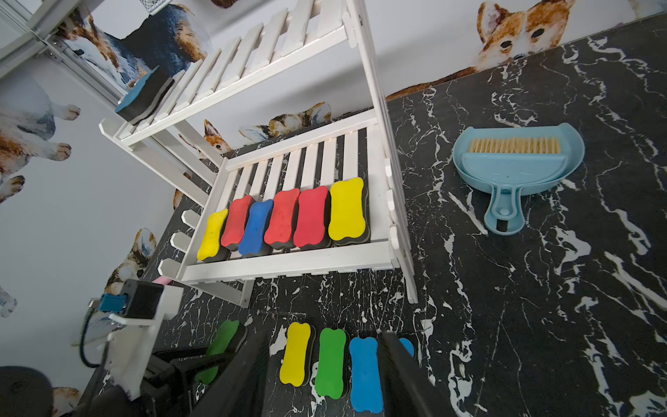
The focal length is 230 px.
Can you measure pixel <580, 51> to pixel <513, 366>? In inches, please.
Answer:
About 19.1 in, straight-line.
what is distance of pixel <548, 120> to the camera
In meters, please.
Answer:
It's 0.356 m away.
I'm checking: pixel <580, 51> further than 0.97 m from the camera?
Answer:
No
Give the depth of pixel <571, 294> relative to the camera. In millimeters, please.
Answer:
Depth: 250 mm.
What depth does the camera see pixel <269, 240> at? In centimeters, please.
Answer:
It's about 26.6 cm away.
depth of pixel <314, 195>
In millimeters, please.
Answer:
The camera is 270 mm from pixel <314, 195>.
